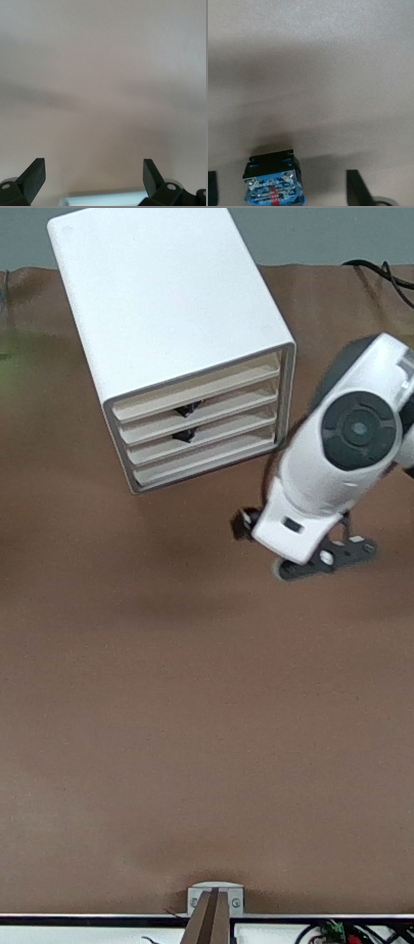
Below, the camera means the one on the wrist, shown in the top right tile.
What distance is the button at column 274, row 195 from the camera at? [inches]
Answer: Roughly 6.0 inches from the viewpoint.
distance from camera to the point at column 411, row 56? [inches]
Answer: Close to 6.5 inches.
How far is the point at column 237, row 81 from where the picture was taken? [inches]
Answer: 6.1 inches from the camera.
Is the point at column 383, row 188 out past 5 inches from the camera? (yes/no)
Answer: yes
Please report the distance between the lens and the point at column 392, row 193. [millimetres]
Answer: That's 191 millimetres.
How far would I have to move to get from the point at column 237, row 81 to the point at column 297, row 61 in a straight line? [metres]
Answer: About 0.042 metres.
